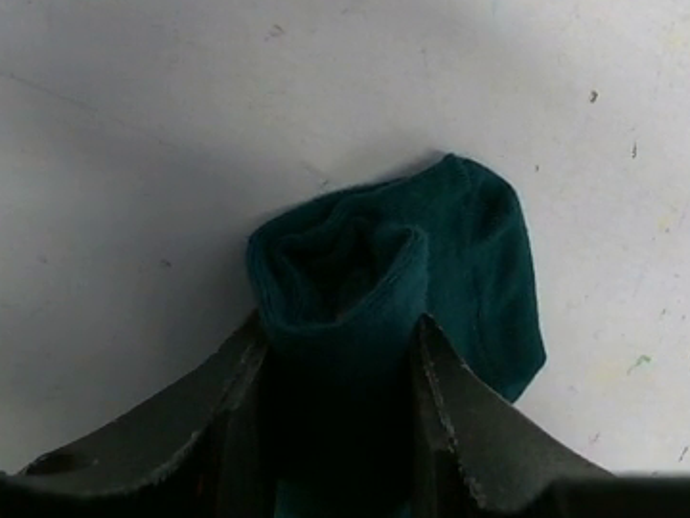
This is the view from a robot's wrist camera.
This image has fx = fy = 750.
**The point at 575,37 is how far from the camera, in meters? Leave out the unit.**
0.173

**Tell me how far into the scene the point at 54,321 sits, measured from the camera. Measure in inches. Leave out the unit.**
5.5

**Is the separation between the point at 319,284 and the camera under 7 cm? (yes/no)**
No.

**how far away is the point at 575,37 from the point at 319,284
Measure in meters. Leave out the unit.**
0.085

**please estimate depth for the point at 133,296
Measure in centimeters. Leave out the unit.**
14.5

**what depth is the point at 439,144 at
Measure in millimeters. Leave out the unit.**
166

